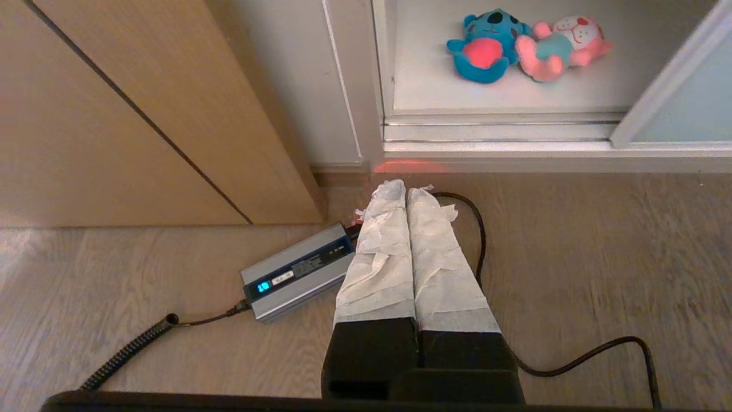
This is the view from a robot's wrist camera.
Out of the brown wooden casing seen at (114, 114) and the silver charger seen at (297, 272), which is closer in?
=> The brown wooden casing.
In three-dimensional space, how far apart are the silver charger seen at (297, 272) and point (529, 285)? Round it.
=> About 45 centimetres.
I want to know how far the brown wooden casing seen at (114, 114) is from point (598, 182). Round it.
=> About 88 centimetres.
If I'm looking through this camera, how far away is point (598, 182)? Round it.
=> About 78 centimetres.
depth check: point (159, 91) vs point (697, 46), which is farther
=> Point (697, 46).
Distance of point (72, 324) from the lens? Round it.
=> About 78 centimetres.
How far off is point (104, 253) from point (72, 324)? Round it.
=> About 16 centimetres.
What's the 3D distance point (159, 91) to point (595, 242)? Round it.
=> About 78 centimetres.
